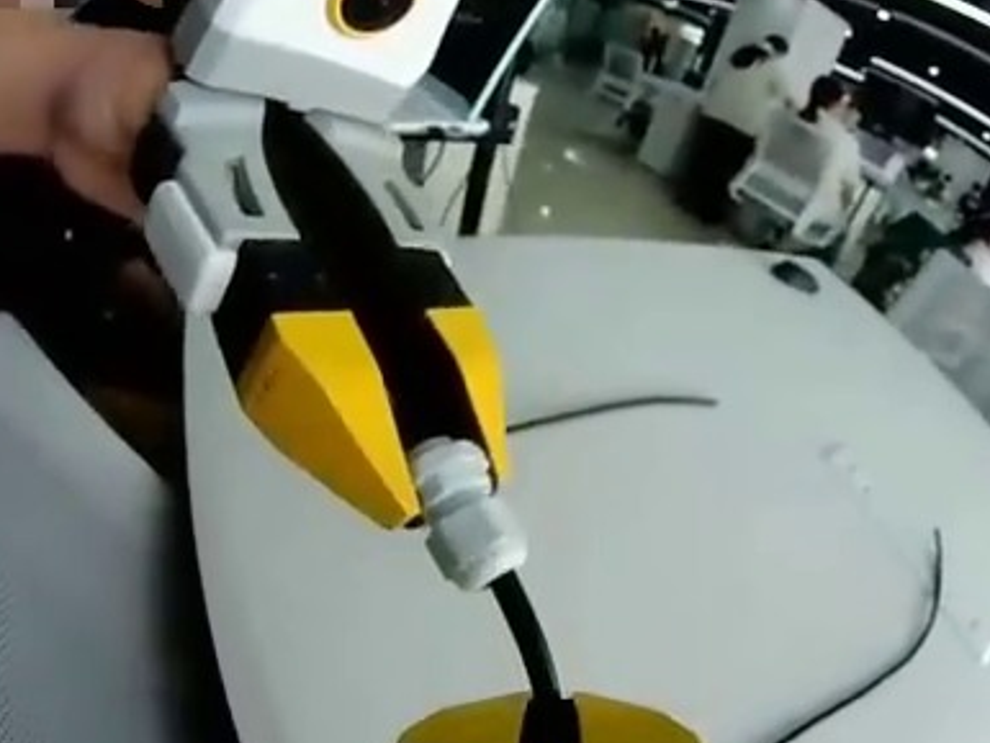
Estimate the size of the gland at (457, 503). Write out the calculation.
True size ~ 3.3 cm
Endpoints: (428, 440), (494, 580)
Size in pixels = sqrt((494 - 428)**2 + (580 - 440)**2) = 155 px
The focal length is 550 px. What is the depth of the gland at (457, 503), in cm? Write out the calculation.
Distance = focal length * true size / size in pixels = 550 * 3.3 / 155 = 11.7 cm
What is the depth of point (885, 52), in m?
3.461
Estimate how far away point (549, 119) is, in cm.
399.4
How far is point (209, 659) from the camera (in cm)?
26.3
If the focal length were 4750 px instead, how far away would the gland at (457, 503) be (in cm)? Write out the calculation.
Distance = focal length * true size / size in pixels = 4750 * 3.3 / 155 = 101.1 cm
